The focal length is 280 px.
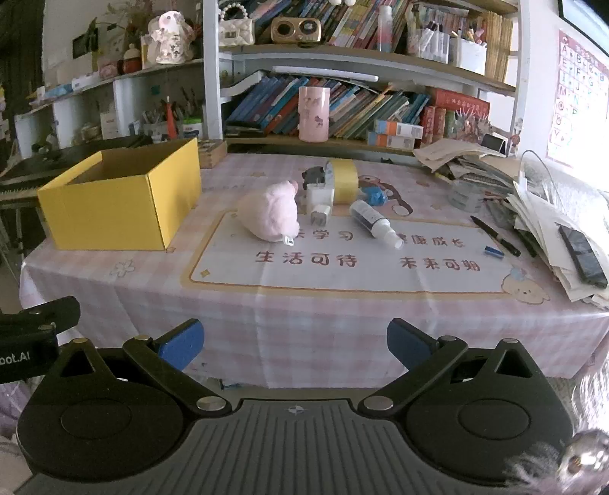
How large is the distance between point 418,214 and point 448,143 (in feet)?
1.17

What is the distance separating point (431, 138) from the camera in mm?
740

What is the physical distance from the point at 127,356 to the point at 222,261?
29.4 cm

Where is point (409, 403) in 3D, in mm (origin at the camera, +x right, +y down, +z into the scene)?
(27, 36, 57)

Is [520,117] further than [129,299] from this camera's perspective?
Yes

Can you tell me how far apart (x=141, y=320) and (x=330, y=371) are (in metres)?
0.27

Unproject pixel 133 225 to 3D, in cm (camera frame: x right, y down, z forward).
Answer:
(-22.6, -3.7, 35.2)

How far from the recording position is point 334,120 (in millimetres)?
795

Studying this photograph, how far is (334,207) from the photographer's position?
49.5 centimetres

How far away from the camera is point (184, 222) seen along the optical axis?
44.3 cm

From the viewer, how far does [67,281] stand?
13.19 inches

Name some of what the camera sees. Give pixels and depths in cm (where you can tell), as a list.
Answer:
- small spray bottle (375,223): 40.5 cm
- yellow tape roll (343,179): 46.1 cm
- dark phone (582,255)
- open yellow cardboard box (122,202): 32.9 cm
- printed mat (343,263): 36.7 cm
- pink checked cloth (305,305): 30.6 cm

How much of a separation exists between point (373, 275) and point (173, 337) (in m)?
0.29

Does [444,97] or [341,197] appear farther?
[444,97]

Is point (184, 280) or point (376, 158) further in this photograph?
point (376, 158)

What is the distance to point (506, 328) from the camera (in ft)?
0.94

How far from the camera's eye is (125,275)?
1.093ft

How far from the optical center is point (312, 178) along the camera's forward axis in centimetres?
50.6
